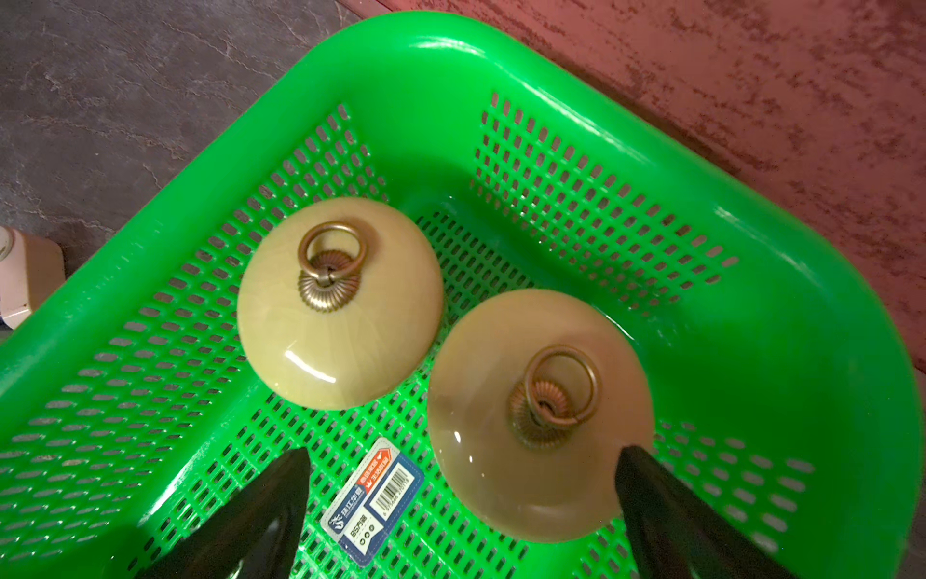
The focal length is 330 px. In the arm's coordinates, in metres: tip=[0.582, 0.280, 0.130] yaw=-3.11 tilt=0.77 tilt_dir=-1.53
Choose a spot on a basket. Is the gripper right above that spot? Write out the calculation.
Basket: at (419, 115)
Where the gripper would land: (458, 458)
Offset right in the picture ≈ -0.024 m
Offset up in the picture ≈ 0.161 m
Picture right, in the arm's axes = (cos(yaw), sin(yaw)) = (cos(-3.11), sin(-3.11)) = (-1.000, -0.032)
Picture up, in the arm's axes = (-sin(yaw), cos(yaw)) = (0.032, -1.000)
Move = offset right · picture right + offset up · picture up = -0.024 · (-1.000, -0.032) + 0.161 · (0.032, -1.000) = (0.029, -0.160) m
Target = tip + move = (0.582, 0.280) + (0.029, -0.160) = (0.611, 0.120) m
Distance to move = √(0.029² + (-0.160)²) = 0.163 m
Lined up (within 0.02 m)? 0.163 ≥ 0.02, so no
